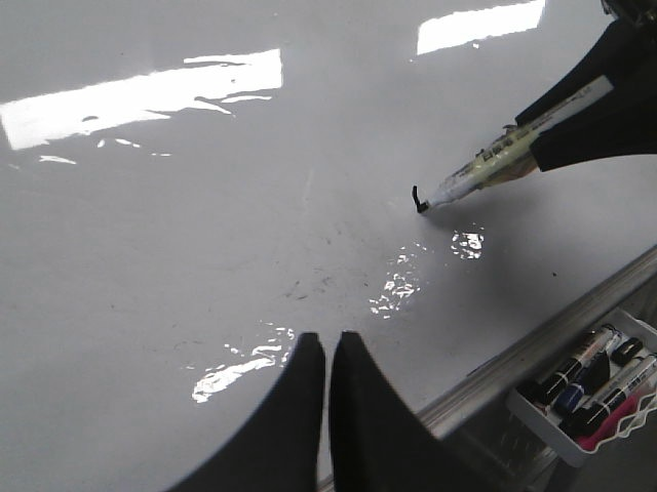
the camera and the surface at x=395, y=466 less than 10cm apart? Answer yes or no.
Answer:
yes
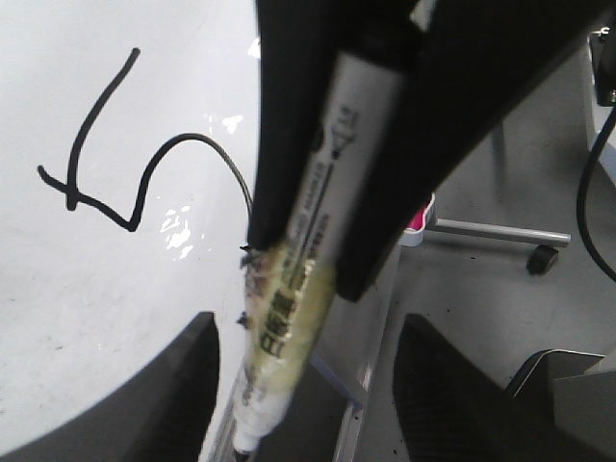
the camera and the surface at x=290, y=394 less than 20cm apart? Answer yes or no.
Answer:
yes
